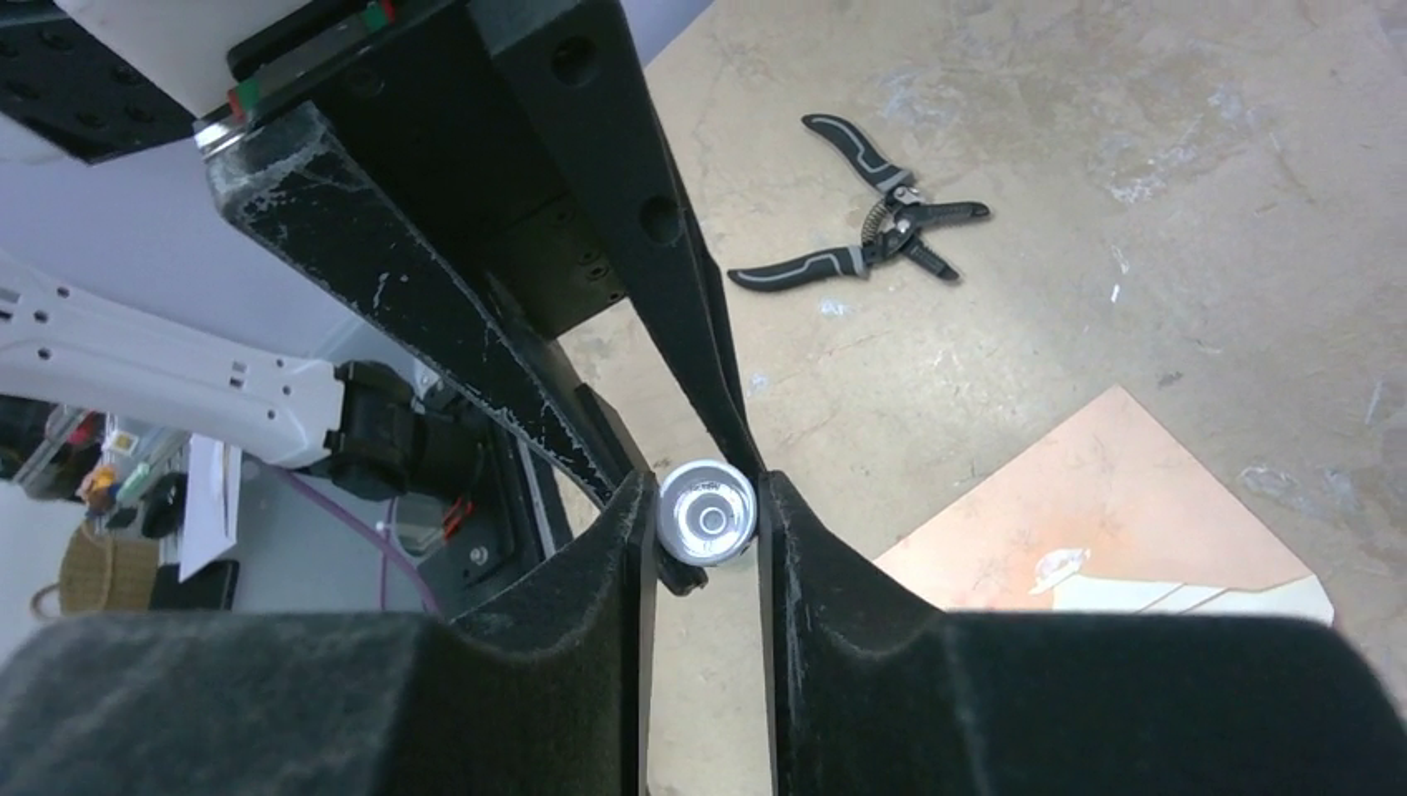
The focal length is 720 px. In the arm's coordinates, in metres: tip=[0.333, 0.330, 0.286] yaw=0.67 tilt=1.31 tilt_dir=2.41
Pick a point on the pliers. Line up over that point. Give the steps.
Pliers: pixel (901, 214)
Going straight down, the gripper lands at: (707, 535)
Offset right in the image ≈ -0.010 m, ignoring height (the point only appears right of the landing spot because of the viewpoint)
Offset up in the image ≈ 0.258 m
Image right, in the arm's axes = (cos(yaw), sin(yaw)) = (cos(0.67), sin(0.67)) = (0.784, 0.621)
Image up, in the arm's axes = (-sin(yaw), cos(yaw)) = (-0.621, 0.784)
Move = offset right · image right + offset up · image up = -0.010 · (0.784, 0.621) + 0.258 · (-0.621, 0.784) = (-0.168, 0.196) m
Goal = tip + move = (0.333, 0.330) + (-0.168, 0.196) = (0.165, 0.526) m
Length of the move = √((-0.168)² + 0.196²) = 0.258 m
Lined up already (within 0.02 m)? 0.258 ≥ 0.02, so no
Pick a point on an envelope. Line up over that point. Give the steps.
Envelope: pixel (1100, 526)
Going straight down, the gripper lands at: (707, 535)
Offset right in the image ≈ 0.056 m
Offset up in the image ≈ 0.056 m
Image right, in the arm's axes = (cos(yaw), sin(yaw)) = (cos(0.67), sin(0.67)) = (0.784, 0.621)
Image up, in the arm's axes = (-sin(yaw), cos(yaw)) = (-0.621, 0.784)
Move = offset right · image right + offset up · image up = 0.056 · (0.784, 0.621) + 0.056 · (-0.621, 0.784) = (0.009, 0.079) m
Goal = tip + move = (0.333, 0.330) + (0.009, 0.079) = (0.342, 0.409) m
Length of the move = √(0.009² + 0.079²) = 0.080 m
Lined up already (within 0.02 m)? 0.080 ≥ 0.02, so no
